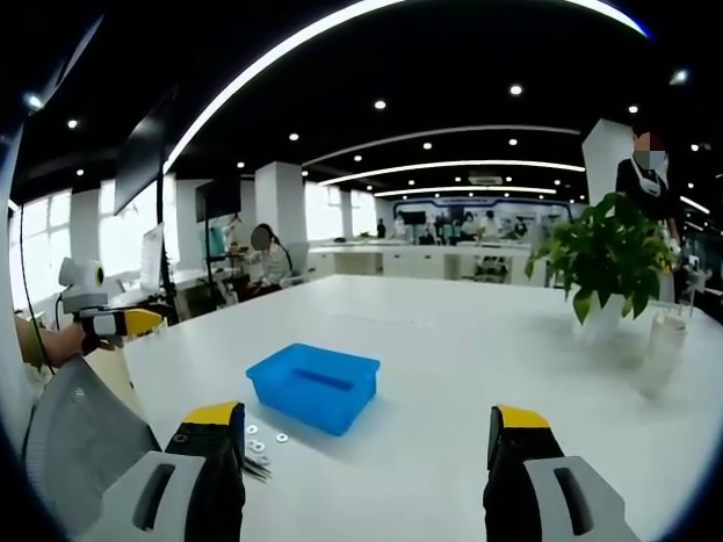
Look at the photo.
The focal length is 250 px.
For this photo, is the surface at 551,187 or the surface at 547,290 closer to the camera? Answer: surface at 547,290
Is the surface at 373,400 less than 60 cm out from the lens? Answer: Yep
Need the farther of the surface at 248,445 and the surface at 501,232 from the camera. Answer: surface at 501,232
